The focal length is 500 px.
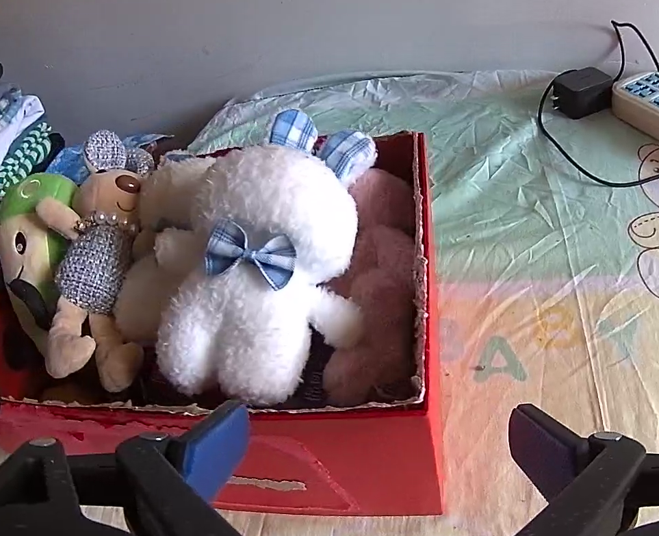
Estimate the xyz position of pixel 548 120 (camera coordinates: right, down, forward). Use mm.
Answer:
(238, -165, 511)

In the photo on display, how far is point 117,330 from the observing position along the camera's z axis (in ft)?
0.873

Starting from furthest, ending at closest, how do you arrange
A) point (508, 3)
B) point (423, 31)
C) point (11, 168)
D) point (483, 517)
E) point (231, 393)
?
point (11, 168) > point (423, 31) > point (508, 3) > point (483, 517) > point (231, 393)

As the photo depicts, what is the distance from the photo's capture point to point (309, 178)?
219mm

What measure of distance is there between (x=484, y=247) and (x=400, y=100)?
0.911 ft

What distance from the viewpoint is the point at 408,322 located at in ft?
0.792

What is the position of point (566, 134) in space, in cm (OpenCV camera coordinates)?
(24.8, -14.4, 48.7)

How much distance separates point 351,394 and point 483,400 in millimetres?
130

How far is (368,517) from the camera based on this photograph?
27.3 centimetres

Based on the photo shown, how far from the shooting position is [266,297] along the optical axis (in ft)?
0.711

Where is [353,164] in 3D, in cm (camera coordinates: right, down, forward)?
(1.3, -5.8, 28.4)

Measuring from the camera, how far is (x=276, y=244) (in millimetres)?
220

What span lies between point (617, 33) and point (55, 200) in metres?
0.608

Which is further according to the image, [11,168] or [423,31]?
[11,168]

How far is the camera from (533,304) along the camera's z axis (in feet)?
1.153

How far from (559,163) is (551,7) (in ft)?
0.718

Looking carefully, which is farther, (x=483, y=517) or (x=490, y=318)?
(x=490, y=318)

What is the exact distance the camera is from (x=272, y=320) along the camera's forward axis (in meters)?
0.213

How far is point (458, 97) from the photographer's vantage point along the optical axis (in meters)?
0.571

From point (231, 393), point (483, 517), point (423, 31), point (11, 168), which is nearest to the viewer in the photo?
point (231, 393)

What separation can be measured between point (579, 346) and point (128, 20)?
0.735 metres

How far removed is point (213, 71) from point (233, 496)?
618 mm

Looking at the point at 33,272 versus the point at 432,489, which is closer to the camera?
the point at 432,489
